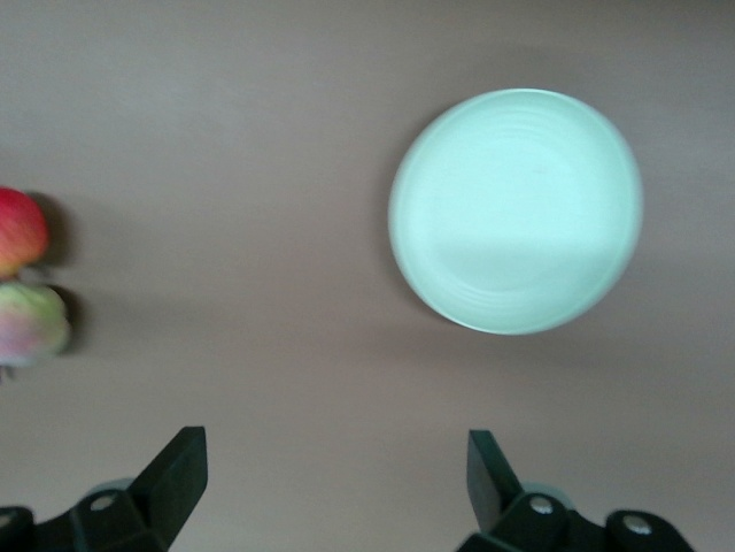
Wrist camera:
Relative to the camera, the red fruit near 21,230 sits at a depth of 40.1 centimetres.
The distance between the lens and the green plate near 517,211 is 42.7 centimetres.
The image puts the peach near 30,323 at a depth of 42.0 centimetres.
Along the camera's viewing axis, point 563,328 is 45.7 centimetres out.
The camera's distance to point 155,473 comes out to 12.0 centimetres.
Point 76,153 appears at a camera distance of 43.0 centimetres.
